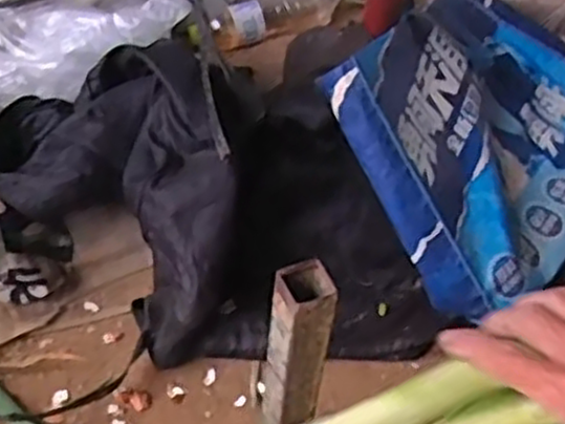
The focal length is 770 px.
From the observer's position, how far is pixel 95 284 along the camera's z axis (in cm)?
91.7

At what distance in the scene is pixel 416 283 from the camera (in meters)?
0.933

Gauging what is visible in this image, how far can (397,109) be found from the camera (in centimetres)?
88.7

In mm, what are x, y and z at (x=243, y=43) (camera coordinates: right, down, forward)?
(-60, -261, 1197)

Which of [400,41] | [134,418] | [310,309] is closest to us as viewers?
[310,309]

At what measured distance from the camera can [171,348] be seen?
83.8 centimetres

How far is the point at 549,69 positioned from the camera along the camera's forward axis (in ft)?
3.790

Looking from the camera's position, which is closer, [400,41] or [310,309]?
[310,309]

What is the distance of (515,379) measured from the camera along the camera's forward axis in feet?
1.390

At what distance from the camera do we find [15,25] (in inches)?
37.02

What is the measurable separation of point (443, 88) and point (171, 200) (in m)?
0.372

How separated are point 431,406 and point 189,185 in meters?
0.429

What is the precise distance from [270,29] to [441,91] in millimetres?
383

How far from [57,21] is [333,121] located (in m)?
0.361

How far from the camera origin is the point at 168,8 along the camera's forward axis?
945 mm

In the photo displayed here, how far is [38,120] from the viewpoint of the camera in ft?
2.937

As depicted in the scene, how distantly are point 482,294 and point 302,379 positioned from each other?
0.502m

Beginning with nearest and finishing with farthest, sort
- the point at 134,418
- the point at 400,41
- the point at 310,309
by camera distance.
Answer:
the point at 310,309, the point at 134,418, the point at 400,41

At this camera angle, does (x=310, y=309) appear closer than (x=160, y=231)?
Yes

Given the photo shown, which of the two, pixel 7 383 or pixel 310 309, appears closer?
pixel 310 309

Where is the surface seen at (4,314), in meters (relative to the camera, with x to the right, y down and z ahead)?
(-0.320, 0.118, 0.872)

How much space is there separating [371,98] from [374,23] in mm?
161

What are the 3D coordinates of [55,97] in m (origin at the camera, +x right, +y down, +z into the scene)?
(-0.288, -0.145, 0.960)
